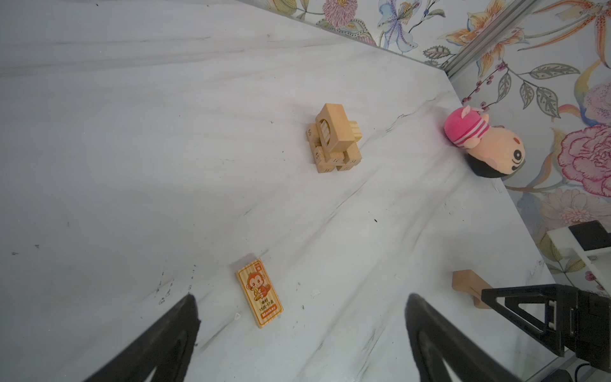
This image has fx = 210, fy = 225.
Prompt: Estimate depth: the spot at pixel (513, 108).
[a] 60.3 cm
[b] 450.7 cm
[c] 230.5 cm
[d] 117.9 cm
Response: [a]

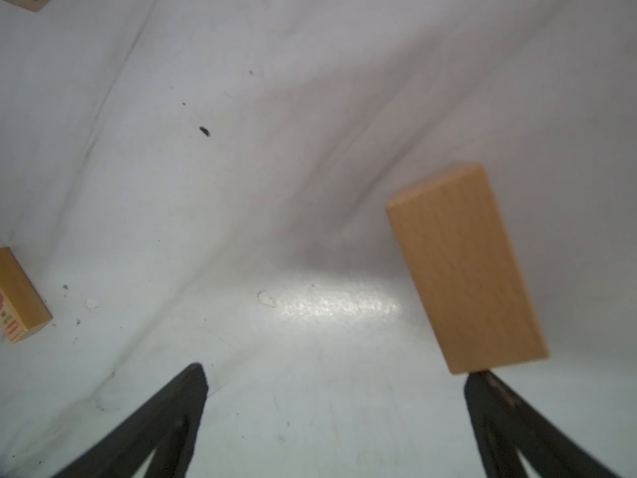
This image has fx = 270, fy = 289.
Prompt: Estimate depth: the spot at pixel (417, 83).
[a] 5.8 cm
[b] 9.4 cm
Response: [b]

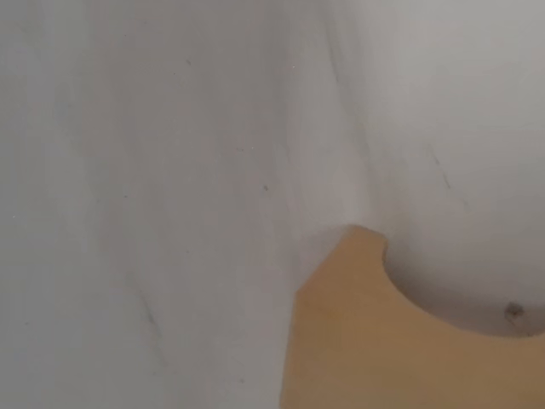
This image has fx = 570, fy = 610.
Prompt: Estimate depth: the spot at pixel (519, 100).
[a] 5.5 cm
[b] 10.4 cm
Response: [b]

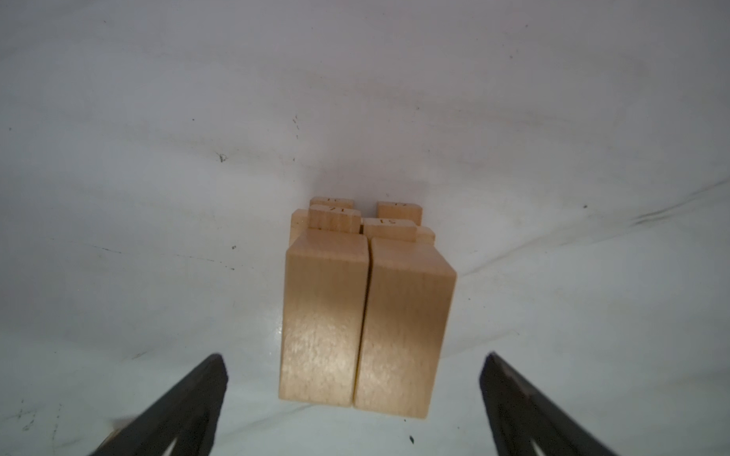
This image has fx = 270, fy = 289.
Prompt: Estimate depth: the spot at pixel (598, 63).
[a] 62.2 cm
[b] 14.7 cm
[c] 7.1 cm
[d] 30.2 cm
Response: [b]

